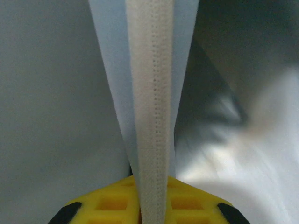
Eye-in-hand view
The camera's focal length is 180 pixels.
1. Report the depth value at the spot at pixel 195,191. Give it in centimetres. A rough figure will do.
It's roughly 7 cm from the lens.
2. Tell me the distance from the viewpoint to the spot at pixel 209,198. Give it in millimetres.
66 mm, roughly.
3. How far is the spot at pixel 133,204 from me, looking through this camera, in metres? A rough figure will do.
Approximately 0.06 m.
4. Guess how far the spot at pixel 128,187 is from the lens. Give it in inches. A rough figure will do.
That's 3 in.
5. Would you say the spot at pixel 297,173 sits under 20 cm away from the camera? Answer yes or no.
Yes.
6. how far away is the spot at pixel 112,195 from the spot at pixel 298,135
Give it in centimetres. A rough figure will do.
Around 15 cm.
